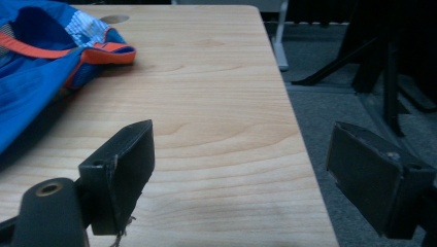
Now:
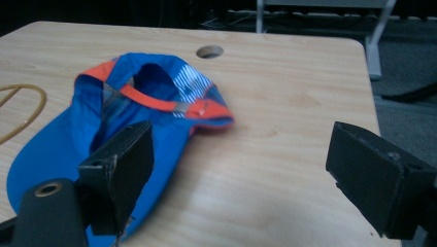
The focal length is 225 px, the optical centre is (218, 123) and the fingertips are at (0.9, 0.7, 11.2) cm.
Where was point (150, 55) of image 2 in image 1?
[32, 0]
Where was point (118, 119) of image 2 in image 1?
out of view
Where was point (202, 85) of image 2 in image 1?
[100, 29]
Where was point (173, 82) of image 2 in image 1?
[65, 30]
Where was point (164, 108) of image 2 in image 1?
[54, 57]
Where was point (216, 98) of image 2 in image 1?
[118, 41]
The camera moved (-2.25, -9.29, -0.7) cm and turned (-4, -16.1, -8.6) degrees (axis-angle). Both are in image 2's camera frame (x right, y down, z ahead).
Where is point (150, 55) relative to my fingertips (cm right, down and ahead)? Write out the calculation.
Match in image 1: (32, 0)
Lens distortion: small
With the camera's turn undone = (32, 0) rotated by (4, 16.1, 8.6) degrees = (133, -19)
Parallax in y = -19 - 55 = -74 px
Pixels from centre = -19 - 123 = -142 px
Depth = (focal length · move down - pixels from centre · move ahead) / parallax = (225 · (-9.29) - (-142) · (-0.7)) / (-74) = (-2090.25 - 99.4) / (-74) = -2189.65 / (-74) = 29.6 cm
Right of the camera = (x - centre x) · depth / focal length = (150 - 218) · 29.6 / 225 = -8.9 cm
Down from the camera = (y - centre y) · depth / focal length = (55 - 123) · 29.6 / 225 = -8.9 cm
From the fingertips = (right, down, depth) - fingertips = (-8.9, -8.9, 29.6) - (0.9, 0.7, 11.2) = (-9.8, -9.6, 18.4) cm
Between the fingers? no
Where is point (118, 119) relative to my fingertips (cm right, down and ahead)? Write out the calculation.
Match in image 1: out of view, so can't triangulate
Estimated depth ≈ 28.6 cm
Right of the camera = (x - centre x) · depth / focal length = (118 - 218) · 28.6 / 225 = -12.7 cm
Down from the camera = (y - centre y) · depth / focal length = (119 - 123) · 28.6 / 225 = -0.5 cm
From the fingertips = (right, down, depth) - fingertips = (-12.7, -0.5, 28.6) - (0.9, 0.7, 11.2) = (-13.6, -1.2, 17.4) cm
Between the fingers? no
